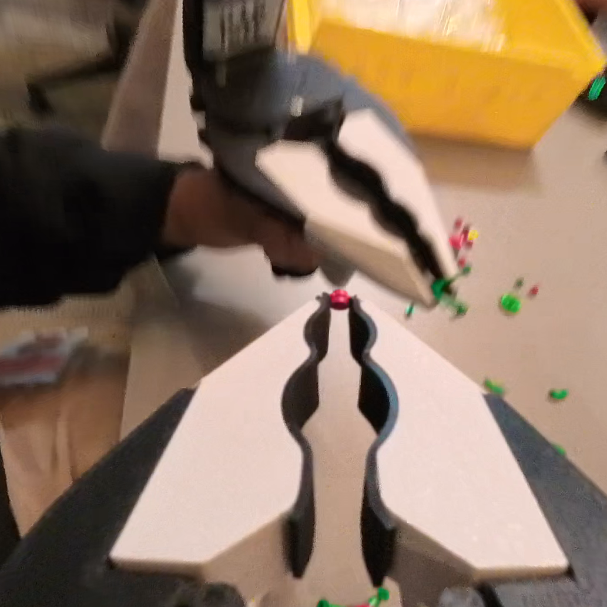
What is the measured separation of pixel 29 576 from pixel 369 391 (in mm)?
67

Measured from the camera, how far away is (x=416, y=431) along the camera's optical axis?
0.082 m

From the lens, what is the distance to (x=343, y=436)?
0.314m

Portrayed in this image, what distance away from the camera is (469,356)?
366 millimetres

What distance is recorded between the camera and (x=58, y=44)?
1.631 meters

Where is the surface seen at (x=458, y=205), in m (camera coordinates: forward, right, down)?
(0.464, 0.156, -0.094)

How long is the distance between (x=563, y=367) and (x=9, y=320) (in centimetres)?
87.0

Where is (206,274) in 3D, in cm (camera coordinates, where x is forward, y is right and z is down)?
(37.4, -7.1, -1.9)

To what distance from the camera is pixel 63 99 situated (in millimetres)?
1490

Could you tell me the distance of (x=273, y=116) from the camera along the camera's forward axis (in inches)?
8.92

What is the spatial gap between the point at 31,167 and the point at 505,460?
1.000 feet

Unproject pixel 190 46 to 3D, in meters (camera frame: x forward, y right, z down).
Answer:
(0.251, -0.053, -0.125)

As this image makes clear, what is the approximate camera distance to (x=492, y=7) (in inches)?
20.22

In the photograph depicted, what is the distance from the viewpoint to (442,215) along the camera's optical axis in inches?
17.84

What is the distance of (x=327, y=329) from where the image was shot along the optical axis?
13.2cm
